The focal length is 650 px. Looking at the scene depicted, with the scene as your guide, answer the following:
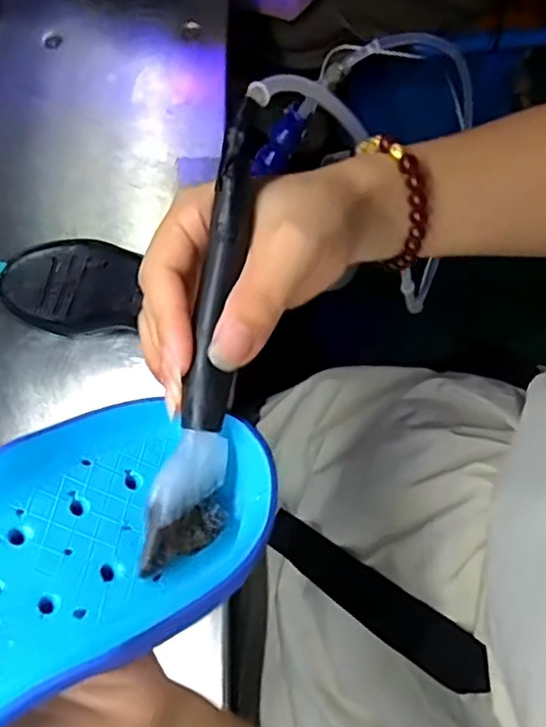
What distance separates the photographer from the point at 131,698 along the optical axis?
222 mm

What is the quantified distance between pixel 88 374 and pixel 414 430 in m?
0.271

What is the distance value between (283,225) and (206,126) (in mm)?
420

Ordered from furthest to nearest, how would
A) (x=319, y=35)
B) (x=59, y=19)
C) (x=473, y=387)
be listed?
(x=319, y=35) → (x=59, y=19) → (x=473, y=387)

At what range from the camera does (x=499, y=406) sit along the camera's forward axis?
429mm

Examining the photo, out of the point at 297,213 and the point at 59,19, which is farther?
the point at 59,19

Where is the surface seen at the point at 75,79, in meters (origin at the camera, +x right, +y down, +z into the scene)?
(-0.197, -0.282, 0.624)

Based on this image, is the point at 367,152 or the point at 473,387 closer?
the point at 367,152

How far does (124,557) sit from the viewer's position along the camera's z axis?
226 millimetres

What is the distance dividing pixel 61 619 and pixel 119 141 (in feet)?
1.632

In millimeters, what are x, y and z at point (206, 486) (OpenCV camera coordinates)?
(-25, 45, 238)

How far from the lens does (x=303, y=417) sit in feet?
1.899

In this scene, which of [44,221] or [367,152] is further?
[44,221]

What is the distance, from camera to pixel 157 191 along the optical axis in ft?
1.947

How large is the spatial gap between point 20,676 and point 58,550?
41mm

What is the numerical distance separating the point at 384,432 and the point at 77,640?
289mm

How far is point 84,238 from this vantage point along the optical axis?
1.843 feet

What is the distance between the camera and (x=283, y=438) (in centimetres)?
58.7

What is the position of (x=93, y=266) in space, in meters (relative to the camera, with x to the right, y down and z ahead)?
(-0.160, -0.085, 0.557)

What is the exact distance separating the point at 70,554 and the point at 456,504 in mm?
249

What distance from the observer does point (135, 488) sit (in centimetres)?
24.2

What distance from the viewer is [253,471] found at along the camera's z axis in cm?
24.4

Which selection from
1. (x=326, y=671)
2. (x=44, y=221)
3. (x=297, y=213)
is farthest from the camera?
(x=44, y=221)
